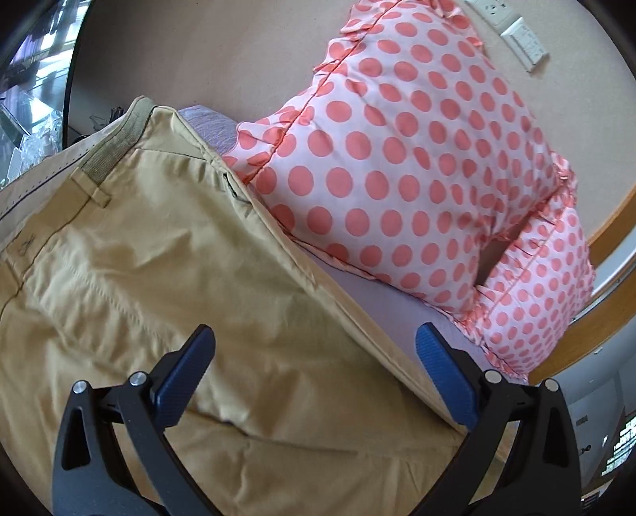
Judging by eye, the surface at (447, 192) is 26.1 centimetres from the camera.
In terms of distance to the camera, between the surface at (370, 131) and the surface at (510, 292) the larger belongs to the surface at (510, 292).
The vector from the surface at (510, 292) to the surface at (208, 256) has a length of 52.6 centimetres.
